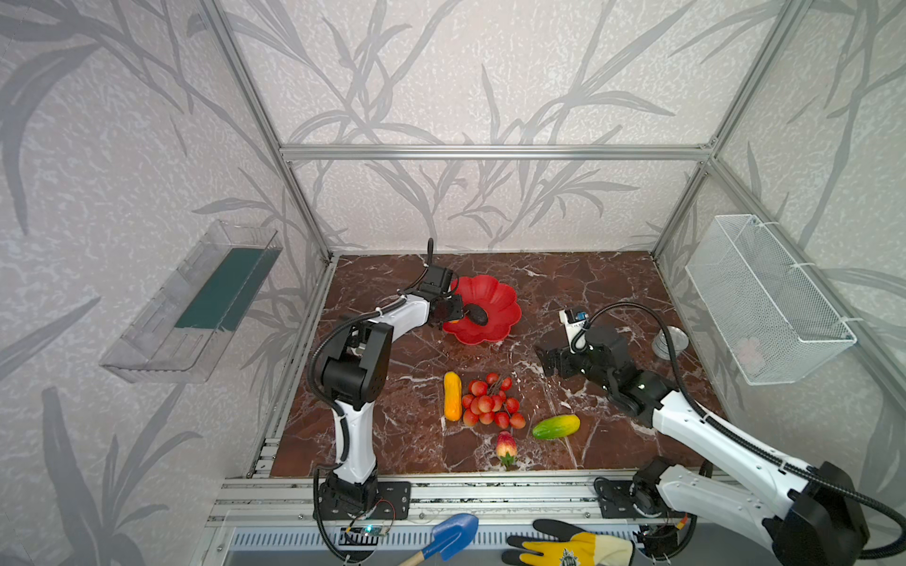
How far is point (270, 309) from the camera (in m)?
0.966
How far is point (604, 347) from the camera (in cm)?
60.5
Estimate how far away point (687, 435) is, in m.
0.517
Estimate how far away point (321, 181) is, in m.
1.051
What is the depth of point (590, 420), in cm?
87.1
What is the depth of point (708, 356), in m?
1.025
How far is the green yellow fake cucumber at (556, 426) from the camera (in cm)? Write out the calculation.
Physical span ≈ 11.9 cm
Endpoints: (532, 431), (580, 421)
Span in the image = √((580 − 532)² + (431 − 421)²) = 49 px
Focal length ≈ 350 px
Depth = focal length × physical span ÷ span in the image = 350 × 11.9 ÷ 49 = 85.0 cm
